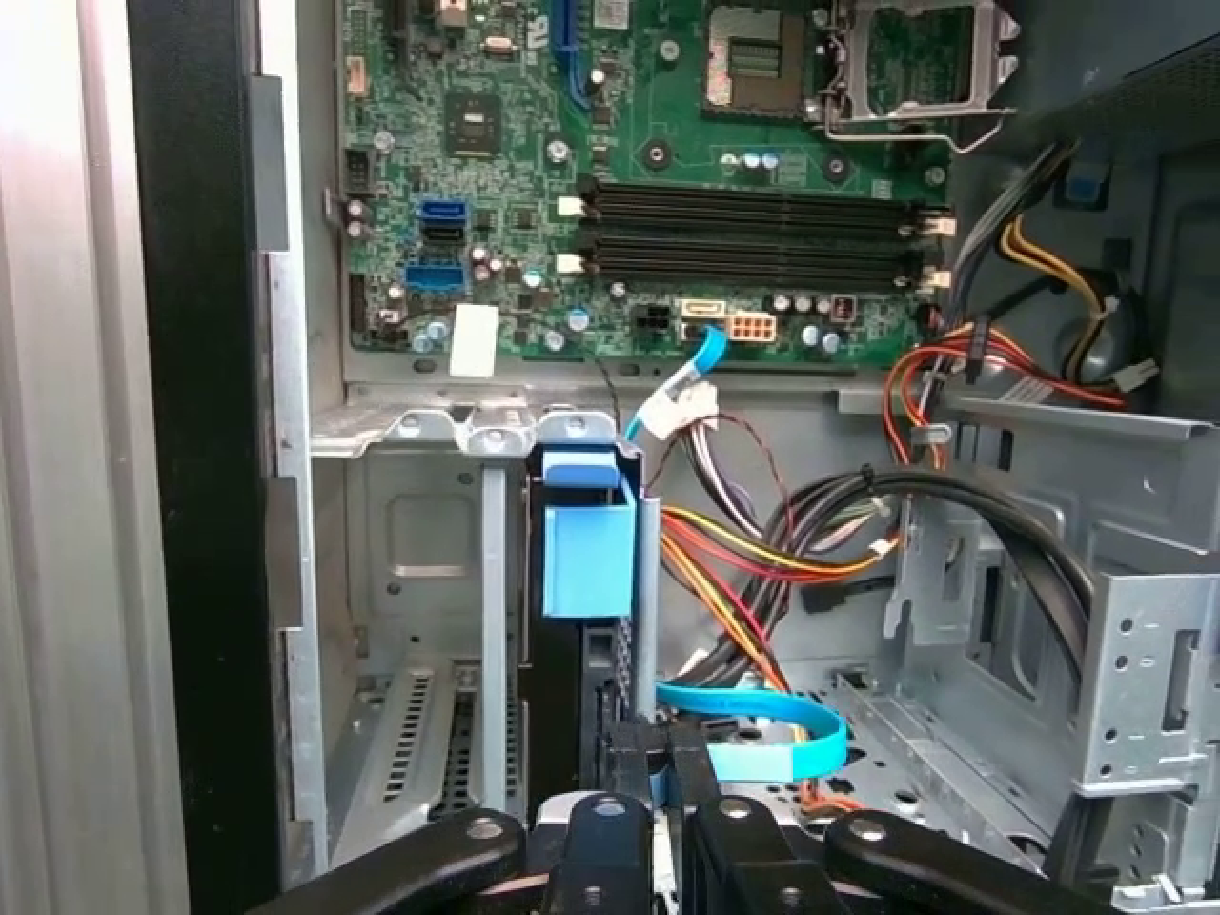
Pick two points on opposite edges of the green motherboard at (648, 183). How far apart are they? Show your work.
Actual size ≈ 24.1 cm
Edges: (344, 183), (944, 183)
Apparent size = 944 - 344 = 600 px
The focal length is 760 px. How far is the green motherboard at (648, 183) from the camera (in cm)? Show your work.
Depth = focal length × actual size / apparent size = 760 × 24.1 / 600 = 30.5 cm
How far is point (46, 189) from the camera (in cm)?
28.6
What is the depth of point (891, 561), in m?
0.343
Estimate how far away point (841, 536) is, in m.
0.320
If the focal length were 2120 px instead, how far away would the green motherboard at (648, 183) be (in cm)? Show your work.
Depth = focal length × actual size / apparent size = 2120 × 24.1 / 600 = 85.2 cm
